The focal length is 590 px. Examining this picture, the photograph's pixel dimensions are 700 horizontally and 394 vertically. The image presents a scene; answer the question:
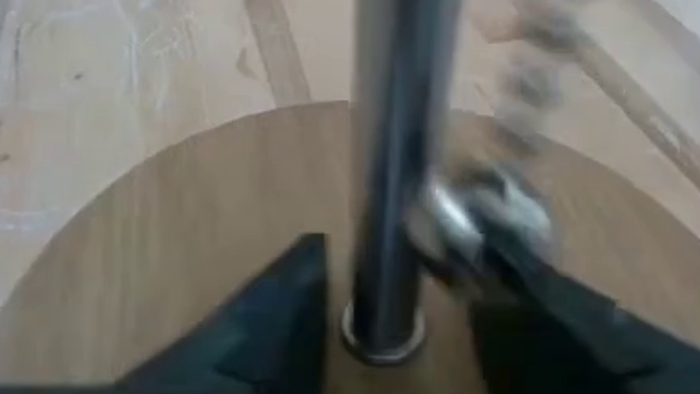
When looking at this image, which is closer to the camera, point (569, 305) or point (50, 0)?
point (569, 305)

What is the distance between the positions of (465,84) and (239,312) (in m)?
0.16

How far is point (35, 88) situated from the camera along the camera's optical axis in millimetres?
208

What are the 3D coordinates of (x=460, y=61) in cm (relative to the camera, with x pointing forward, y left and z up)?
(22.4, -4.3, 5.3)

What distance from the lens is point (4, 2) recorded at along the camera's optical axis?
0.25 meters

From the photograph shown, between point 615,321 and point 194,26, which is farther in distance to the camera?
point 194,26

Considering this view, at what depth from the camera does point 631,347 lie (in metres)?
0.06

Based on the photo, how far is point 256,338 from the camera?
66 mm

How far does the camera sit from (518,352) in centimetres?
8.0

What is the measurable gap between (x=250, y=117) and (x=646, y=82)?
14.8 centimetres

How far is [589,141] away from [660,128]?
2.8cm

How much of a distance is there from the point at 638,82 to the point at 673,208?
0.06 metres

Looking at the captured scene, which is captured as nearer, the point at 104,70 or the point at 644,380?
the point at 644,380

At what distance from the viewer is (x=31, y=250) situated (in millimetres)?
160

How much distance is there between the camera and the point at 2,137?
0.19 meters

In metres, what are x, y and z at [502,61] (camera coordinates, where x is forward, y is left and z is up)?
(0.224, -0.060, 0.053)

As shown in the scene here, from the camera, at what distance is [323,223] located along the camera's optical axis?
159 millimetres
